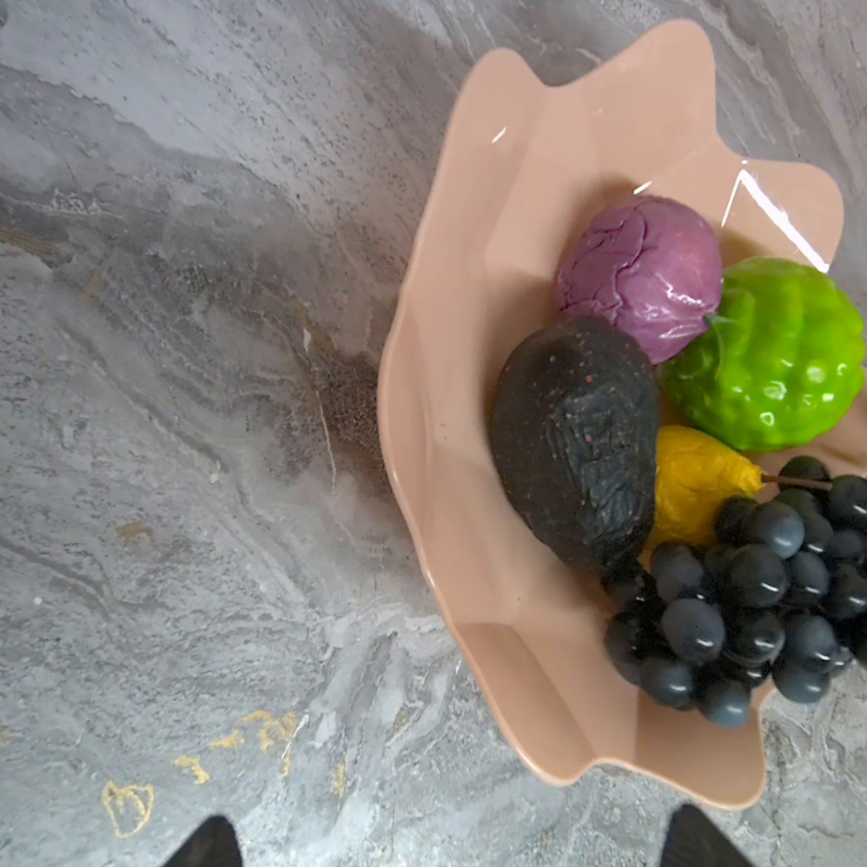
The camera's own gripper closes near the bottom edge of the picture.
The distance separating the yellow fruit at pixel (707, 473) from the fingertips is 17.0 centimeters.
Pointing the fingers straight at the bumpy green fruit at pixel (765, 379) calls for a shift of 11.8 centimeters right and 3.2 centimeters up.
On the wrist cam picture, the dark avocado is away from where the fingers aim, vertically, by 3.1 centimeters up.
Depth-wise, along the approach, the dark avocado lies in front of the fingers by 12.1 centimeters.
Your fingertips get to the peach fruit bowl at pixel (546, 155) if you move the hand 3.6 centimeters right, 9.9 centimeters up and 16.9 centimeters forward.
The remaining forward travel before the fingers are even with the bumpy green fruit at pixel (765, 379) is 14.8 centimeters.
The left-right offset of the dark avocado with respect to the end effector is 4.2 centimeters right.
